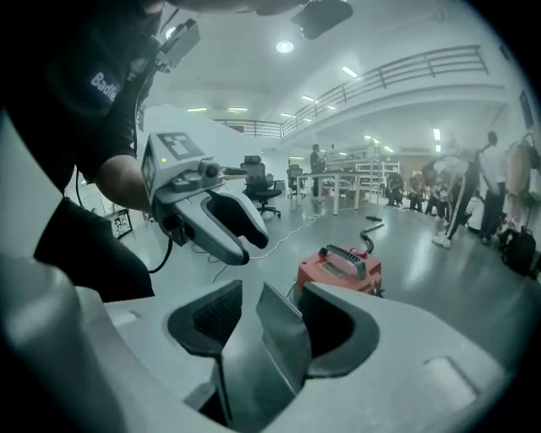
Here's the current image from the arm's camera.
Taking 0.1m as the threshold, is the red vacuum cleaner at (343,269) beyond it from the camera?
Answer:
yes
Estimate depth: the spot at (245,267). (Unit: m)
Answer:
Somewhere near 0.906m.
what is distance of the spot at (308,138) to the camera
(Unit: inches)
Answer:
Maybe 181.8in.
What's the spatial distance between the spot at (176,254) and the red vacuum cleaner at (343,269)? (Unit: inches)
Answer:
It comes to 57.0in.
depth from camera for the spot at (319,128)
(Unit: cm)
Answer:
Its depth is about 368.5cm.
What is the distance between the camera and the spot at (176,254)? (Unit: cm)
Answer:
The depth is 110.7cm.
